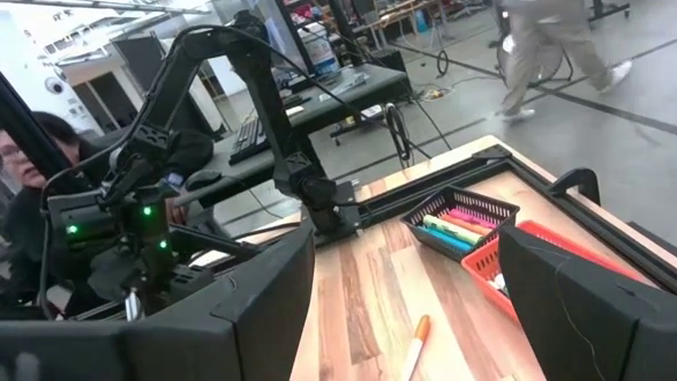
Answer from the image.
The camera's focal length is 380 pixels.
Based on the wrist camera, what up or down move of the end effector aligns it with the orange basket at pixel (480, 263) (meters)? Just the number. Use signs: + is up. -0.217
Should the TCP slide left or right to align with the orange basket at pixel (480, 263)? right
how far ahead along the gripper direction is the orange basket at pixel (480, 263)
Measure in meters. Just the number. 0.309
